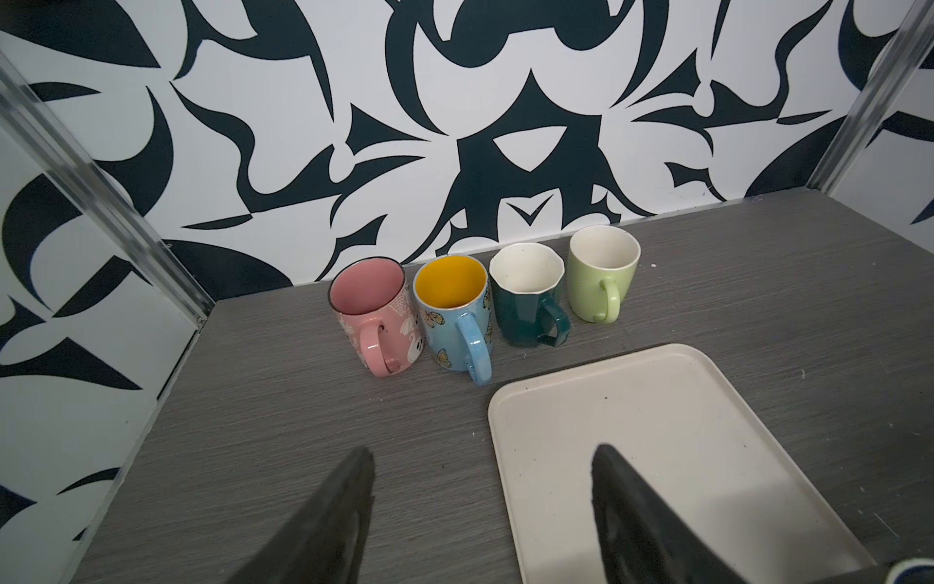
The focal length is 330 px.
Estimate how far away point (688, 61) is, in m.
0.488
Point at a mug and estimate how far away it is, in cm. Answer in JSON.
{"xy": [368, 293], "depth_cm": 40.5}
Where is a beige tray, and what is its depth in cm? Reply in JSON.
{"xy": [656, 402], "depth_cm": 36.7}
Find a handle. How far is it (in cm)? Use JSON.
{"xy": [478, 355], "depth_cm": 32.7}
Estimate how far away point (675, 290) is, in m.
0.482
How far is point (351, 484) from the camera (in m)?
0.079
